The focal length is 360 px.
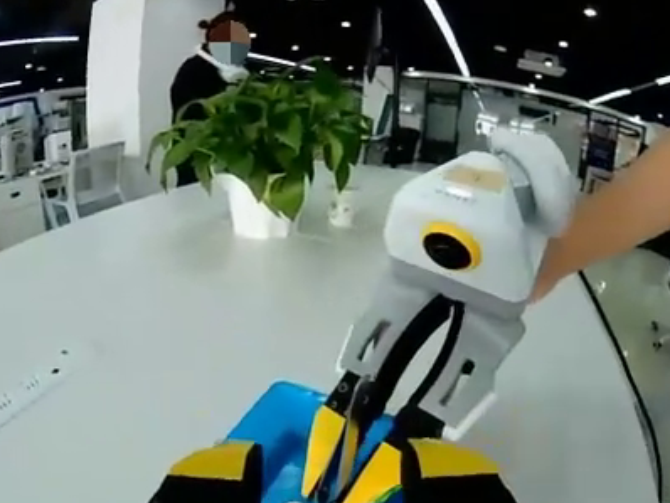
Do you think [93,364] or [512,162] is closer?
[512,162]

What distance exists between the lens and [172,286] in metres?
0.475

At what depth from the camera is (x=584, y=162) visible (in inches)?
185.41

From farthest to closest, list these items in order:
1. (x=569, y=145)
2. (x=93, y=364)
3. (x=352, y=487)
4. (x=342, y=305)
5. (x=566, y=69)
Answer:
(x=569, y=145) > (x=566, y=69) > (x=342, y=305) > (x=93, y=364) > (x=352, y=487)

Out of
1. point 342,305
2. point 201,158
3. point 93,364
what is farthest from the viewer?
point 201,158

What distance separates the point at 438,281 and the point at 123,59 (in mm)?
3383

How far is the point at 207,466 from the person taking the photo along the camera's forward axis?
3.17 inches

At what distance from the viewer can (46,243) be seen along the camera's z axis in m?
0.637

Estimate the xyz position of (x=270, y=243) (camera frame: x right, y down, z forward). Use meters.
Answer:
(-0.120, -0.017, 0.654)

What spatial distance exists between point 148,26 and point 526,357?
3.349 metres

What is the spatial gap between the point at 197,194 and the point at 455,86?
5.422 metres

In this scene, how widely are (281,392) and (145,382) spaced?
156 mm

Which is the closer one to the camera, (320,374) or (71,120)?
(320,374)

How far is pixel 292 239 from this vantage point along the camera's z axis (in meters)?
0.676

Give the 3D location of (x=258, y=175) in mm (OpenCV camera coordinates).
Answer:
(-119, -120, 540)

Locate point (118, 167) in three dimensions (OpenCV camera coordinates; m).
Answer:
(-1.531, -0.637, 2.162)

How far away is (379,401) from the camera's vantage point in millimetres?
169

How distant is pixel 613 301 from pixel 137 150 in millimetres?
4227

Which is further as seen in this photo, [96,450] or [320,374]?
[320,374]

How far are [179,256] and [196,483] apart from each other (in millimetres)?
561

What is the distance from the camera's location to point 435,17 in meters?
3.660

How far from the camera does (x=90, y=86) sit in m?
2.625

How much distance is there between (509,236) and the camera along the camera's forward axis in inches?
5.09
